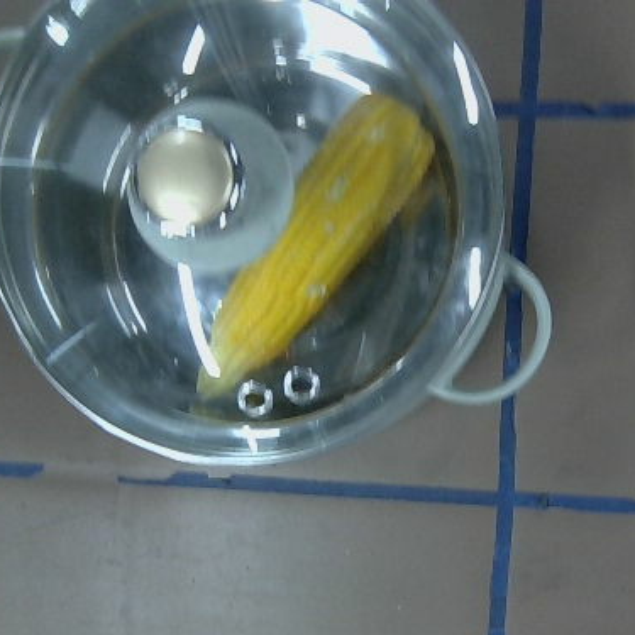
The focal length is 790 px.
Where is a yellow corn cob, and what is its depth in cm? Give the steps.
Position in the image: (371, 161)
Opposite edges: (202, 394), (409, 111)
Size in pixels = sqrt((409 - 202)^2 + (394 - 111)^2) = 351 px
Physical size ≈ 18.0 cm
Depth = focal length * physical size / size in pixels = 790 * 18.0 / 351 = 40.5 cm
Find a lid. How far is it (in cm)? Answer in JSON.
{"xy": [242, 215], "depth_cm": 30.5}
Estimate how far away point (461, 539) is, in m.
0.49
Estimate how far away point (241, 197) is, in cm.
30.2
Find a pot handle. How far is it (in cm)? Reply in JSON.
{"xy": [2, 41], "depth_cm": 37.5}
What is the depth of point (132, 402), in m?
0.38
